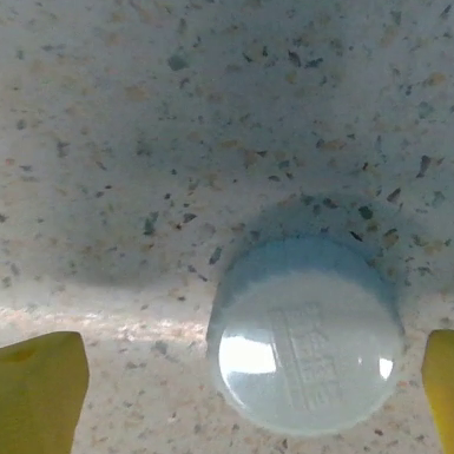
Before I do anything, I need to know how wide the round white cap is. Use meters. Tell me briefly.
It's about 0.039 metres across.
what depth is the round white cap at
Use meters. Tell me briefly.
It's roughly 0.093 metres from the lens.
